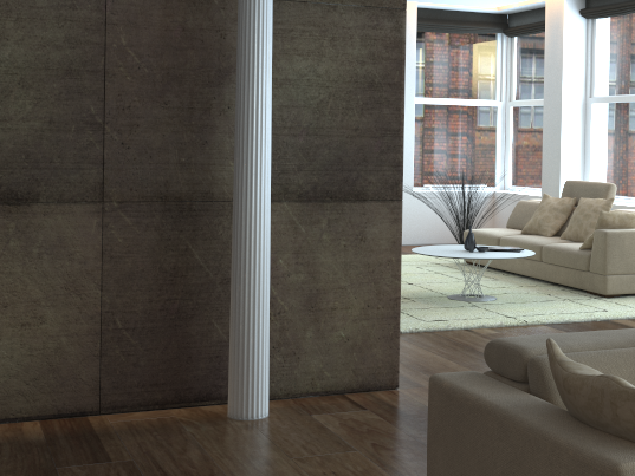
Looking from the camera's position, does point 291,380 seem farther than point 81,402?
Yes

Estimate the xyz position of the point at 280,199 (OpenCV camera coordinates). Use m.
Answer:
(-0.18, -0.20, 5.28)

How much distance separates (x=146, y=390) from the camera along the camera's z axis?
5145mm

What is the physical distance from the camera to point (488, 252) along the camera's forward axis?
8579mm

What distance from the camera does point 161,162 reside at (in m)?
5.06

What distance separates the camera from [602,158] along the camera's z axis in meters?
11.7

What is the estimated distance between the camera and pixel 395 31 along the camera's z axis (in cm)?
540

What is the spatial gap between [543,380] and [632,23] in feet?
29.5

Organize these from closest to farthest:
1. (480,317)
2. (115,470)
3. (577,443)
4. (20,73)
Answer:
(577,443) < (115,470) < (20,73) < (480,317)

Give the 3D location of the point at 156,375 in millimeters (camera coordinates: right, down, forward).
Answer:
(-764, 651, 5157)

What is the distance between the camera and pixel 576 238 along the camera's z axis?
9724mm

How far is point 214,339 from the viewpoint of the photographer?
5.23 m

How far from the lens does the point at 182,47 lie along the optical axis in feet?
16.5

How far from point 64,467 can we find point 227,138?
1717 mm

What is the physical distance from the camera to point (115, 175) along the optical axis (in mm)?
4993

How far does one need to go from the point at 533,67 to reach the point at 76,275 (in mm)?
9256

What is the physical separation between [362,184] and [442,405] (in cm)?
234

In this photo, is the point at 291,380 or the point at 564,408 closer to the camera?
the point at 564,408

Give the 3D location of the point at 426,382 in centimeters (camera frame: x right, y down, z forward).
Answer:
(60, 78, 577)

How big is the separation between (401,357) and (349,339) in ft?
3.32

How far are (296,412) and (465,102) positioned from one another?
895cm

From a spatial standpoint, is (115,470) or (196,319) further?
(196,319)

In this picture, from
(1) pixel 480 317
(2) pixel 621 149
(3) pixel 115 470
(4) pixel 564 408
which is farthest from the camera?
(2) pixel 621 149
